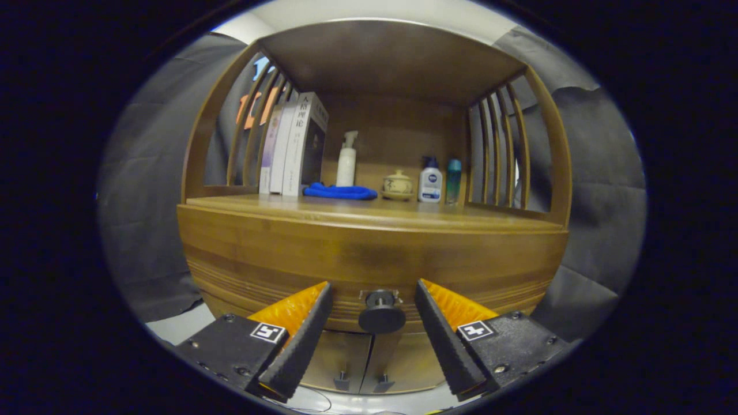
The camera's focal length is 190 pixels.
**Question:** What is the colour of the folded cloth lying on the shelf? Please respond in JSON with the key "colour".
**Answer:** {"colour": "blue"}

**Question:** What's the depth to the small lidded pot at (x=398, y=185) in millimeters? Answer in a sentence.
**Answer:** The small lidded pot at (x=398, y=185) sits 525 mm from the camera.

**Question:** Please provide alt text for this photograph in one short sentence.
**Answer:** A two-jawed gripper faces a wooden cabinet with books, bottles and other items on its open shelf.

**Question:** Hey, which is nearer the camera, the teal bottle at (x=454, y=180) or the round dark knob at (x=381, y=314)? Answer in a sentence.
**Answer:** Looking at the teal bottle at (x=454, y=180) and the round dark knob at (x=381, y=314), what sits nearer the lens is the round dark knob.

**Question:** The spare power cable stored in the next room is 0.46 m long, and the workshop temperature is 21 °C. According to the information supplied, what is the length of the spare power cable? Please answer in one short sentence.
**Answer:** The spare power cable is 0.46 m long.

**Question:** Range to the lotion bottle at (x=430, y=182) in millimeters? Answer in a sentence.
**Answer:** The z-distance from the camera to the lotion bottle at (x=430, y=182) is 554 mm.

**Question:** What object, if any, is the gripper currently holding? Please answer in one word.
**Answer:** Nothing

